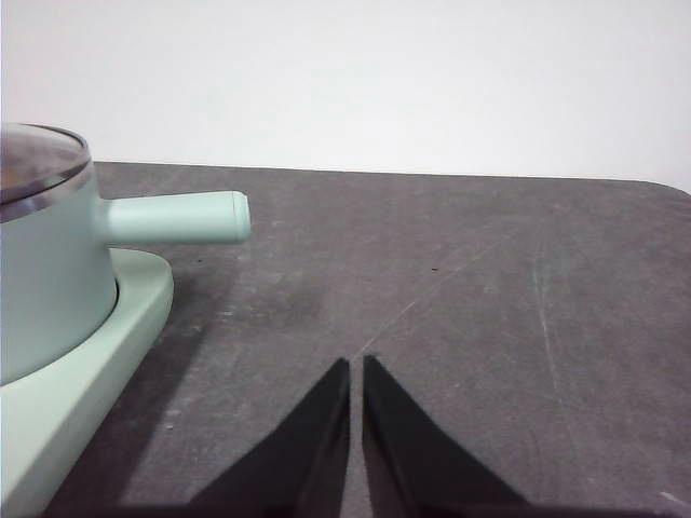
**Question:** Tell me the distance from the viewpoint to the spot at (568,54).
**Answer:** I'd estimate 64.5 centimetres.

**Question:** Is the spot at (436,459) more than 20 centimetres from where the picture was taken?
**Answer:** no

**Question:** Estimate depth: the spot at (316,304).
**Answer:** Looks like 40.9 centimetres.

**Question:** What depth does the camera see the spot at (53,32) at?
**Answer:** Roughly 65.0 centimetres.

